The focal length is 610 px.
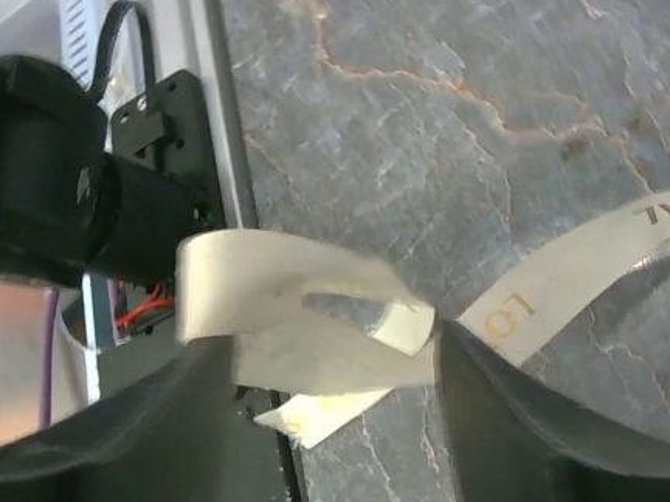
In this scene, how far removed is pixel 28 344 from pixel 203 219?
0.577ft

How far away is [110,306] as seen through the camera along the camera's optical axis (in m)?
0.36

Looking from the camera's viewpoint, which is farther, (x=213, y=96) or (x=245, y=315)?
(x=213, y=96)

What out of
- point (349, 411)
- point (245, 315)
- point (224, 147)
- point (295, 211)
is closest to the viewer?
point (245, 315)

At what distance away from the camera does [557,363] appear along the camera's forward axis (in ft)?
0.78

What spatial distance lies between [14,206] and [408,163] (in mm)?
168

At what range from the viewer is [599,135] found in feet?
0.81

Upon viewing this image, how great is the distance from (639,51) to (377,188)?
126mm

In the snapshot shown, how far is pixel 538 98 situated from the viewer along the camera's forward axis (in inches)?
10.30

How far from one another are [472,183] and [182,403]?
19.9cm

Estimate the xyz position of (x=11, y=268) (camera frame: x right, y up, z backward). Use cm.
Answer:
(-12.5, -0.7, -23.5)

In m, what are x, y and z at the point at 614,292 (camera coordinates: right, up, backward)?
(0.108, -0.016, -0.231)

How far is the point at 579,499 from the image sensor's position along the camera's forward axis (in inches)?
2.46

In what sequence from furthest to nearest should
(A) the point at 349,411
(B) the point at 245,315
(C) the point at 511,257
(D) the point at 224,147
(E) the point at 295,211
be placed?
(D) the point at 224,147 → (E) the point at 295,211 → (A) the point at 349,411 → (C) the point at 511,257 → (B) the point at 245,315

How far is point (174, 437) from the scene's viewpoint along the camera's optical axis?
0.10 metres

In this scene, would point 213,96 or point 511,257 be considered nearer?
point 511,257

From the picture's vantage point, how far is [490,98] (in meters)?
0.27

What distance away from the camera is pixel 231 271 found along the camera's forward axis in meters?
0.15

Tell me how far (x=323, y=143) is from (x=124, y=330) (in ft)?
0.52

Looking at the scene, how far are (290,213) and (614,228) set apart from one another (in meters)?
0.16

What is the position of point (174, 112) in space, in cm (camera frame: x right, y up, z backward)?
(-9.5, 8.2, -36.1)

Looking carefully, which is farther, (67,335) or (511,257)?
(67,335)

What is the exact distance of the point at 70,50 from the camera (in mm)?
441
